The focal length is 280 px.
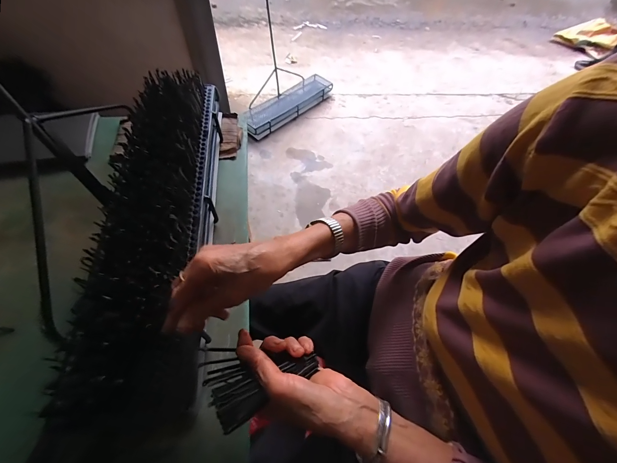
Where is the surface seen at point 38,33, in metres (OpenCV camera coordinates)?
(-1.089, -0.798, 1.131)

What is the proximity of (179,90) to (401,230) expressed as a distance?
465 millimetres

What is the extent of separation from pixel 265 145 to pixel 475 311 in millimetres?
1437

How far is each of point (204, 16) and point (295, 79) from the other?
0.76 m

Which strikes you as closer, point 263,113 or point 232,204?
point 232,204

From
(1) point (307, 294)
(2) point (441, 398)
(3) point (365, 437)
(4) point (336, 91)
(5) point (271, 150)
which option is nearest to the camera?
(3) point (365, 437)

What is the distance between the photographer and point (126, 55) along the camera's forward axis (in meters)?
1.24

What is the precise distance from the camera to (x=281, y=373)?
0.28 meters

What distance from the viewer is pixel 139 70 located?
129.3cm

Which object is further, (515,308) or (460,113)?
(460,113)

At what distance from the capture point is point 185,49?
4.056 ft

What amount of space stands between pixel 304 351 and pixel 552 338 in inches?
8.45

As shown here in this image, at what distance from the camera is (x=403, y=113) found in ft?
5.90

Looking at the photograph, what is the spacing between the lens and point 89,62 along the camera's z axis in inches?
48.96

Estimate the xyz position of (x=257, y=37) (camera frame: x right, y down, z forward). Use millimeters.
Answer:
(-434, -1661, 2401)

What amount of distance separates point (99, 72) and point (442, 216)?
161.7cm

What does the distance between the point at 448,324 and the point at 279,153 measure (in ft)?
4.44

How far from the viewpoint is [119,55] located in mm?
1241

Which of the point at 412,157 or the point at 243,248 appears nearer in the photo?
the point at 243,248

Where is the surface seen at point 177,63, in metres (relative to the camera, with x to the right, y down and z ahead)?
(-0.599, -0.768, 1.285)

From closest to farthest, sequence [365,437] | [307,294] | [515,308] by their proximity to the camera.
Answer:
[515,308], [365,437], [307,294]

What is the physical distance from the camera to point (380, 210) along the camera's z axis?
1.302ft

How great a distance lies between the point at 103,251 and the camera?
0.35 metres
